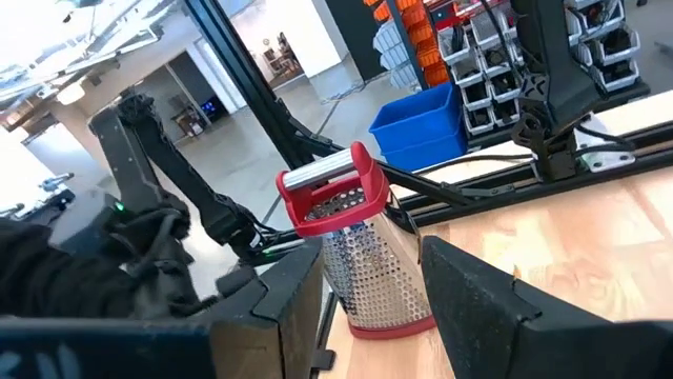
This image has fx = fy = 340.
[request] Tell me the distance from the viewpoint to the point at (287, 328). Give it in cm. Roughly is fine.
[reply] Its depth is about 6 cm.
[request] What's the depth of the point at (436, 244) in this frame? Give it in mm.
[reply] About 97 mm from the camera.
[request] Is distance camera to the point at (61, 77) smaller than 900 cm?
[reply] Yes
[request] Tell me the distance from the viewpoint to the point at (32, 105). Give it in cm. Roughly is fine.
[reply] Its depth is about 467 cm.
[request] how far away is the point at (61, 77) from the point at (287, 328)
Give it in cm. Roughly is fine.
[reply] Close to 627 cm.
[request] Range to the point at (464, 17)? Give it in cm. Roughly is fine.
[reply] 181 cm, roughly.
